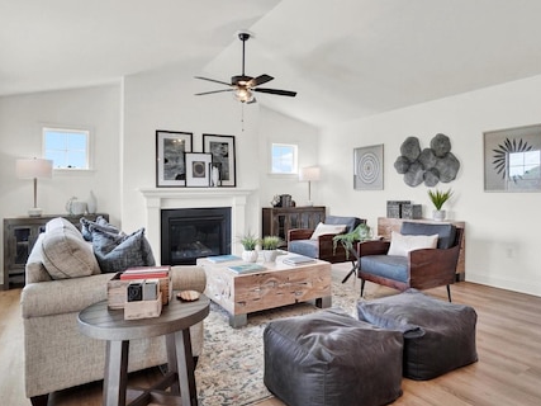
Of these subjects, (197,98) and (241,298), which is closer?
(241,298)

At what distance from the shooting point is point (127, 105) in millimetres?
5667

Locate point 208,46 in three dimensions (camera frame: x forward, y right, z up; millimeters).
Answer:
(4559, -687, 1795)

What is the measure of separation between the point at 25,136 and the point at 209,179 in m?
2.37

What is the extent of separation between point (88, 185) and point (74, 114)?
0.99 meters

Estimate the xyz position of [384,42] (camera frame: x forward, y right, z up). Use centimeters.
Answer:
(403, 123, 173)

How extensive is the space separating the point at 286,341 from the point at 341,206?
5.08 metres

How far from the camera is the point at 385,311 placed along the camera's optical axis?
261 centimetres

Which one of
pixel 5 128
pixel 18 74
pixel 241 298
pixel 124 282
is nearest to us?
pixel 124 282

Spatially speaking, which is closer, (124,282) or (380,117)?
(124,282)

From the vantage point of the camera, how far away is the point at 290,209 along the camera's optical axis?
6962mm

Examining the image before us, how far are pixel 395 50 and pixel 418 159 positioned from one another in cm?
184

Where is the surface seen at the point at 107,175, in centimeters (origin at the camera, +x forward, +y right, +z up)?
(593, -228, 40)

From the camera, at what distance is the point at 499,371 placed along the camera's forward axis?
238cm

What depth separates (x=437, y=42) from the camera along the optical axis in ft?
12.4

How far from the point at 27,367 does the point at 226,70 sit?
4.59 m

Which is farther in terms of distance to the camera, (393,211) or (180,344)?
(393,211)

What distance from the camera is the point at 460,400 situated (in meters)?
2.10

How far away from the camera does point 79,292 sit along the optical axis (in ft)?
7.44

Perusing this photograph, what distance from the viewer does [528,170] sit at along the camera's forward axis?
160 inches

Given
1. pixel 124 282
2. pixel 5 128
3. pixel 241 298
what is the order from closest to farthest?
pixel 124 282 < pixel 241 298 < pixel 5 128

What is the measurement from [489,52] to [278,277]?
3.09 m

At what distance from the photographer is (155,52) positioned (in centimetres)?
456
